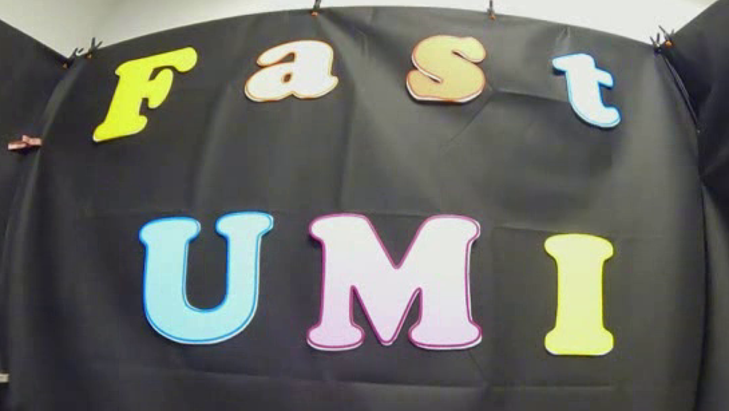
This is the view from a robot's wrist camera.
i need the depth for the spot at pixel <459, 114>
100.3 cm, roughly.
The spot at pixel <484, 407> and the spot at pixel <459, 114>: distance?
It's about 74.2 cm.
Depth of the spot at pixel <79, 319> from the viewer?
It's about 86.1 cm away.
